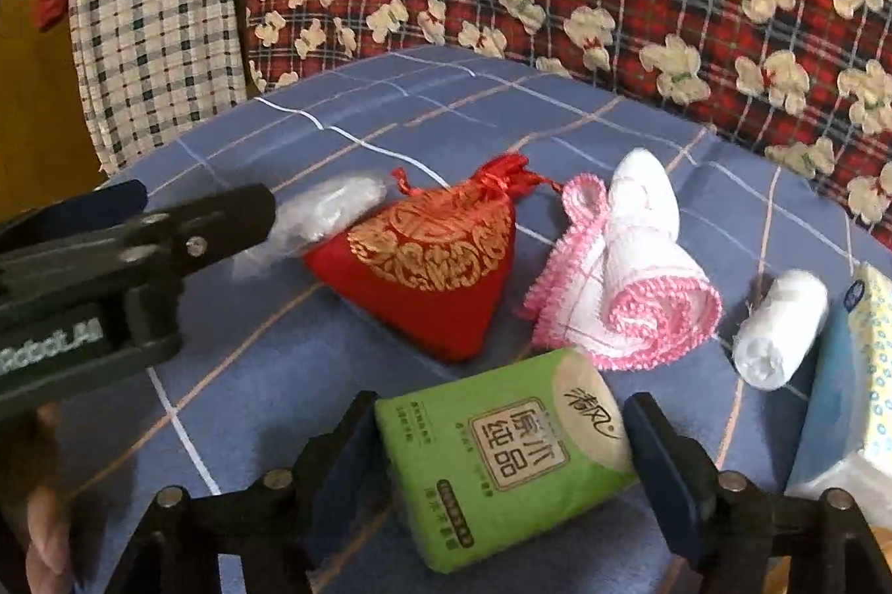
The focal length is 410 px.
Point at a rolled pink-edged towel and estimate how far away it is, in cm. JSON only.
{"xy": [630, 293], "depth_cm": 13.2}
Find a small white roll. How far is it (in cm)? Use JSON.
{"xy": [781, 332], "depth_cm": 14.4}
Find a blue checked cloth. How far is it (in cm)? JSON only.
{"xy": [248, 385], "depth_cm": 13.0}
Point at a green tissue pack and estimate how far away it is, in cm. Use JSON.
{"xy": [505, 457], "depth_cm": 9.9}
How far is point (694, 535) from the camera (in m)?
0.063
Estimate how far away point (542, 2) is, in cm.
35.3
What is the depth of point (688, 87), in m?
0.332
